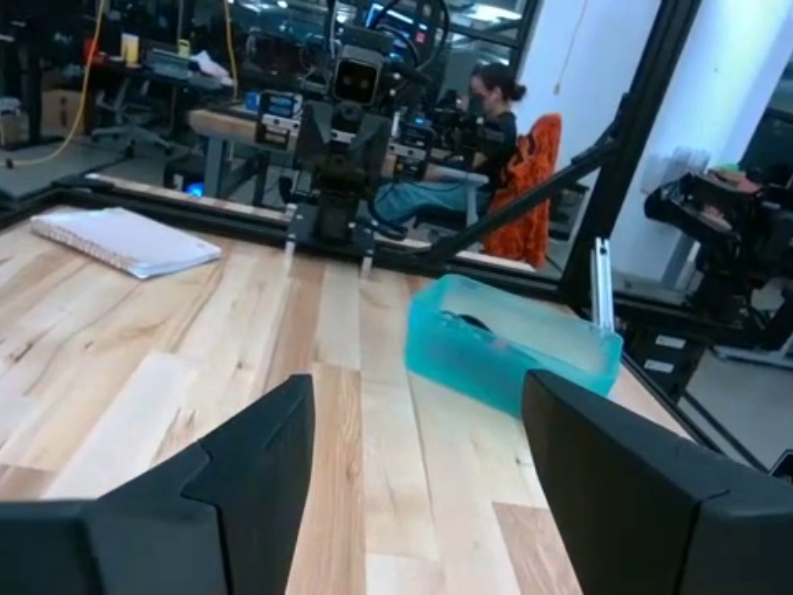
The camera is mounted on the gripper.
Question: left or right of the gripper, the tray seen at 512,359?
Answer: right

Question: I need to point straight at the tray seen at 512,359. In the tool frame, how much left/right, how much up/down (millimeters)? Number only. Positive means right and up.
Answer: [112, -146]

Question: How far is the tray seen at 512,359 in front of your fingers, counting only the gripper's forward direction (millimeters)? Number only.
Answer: 316

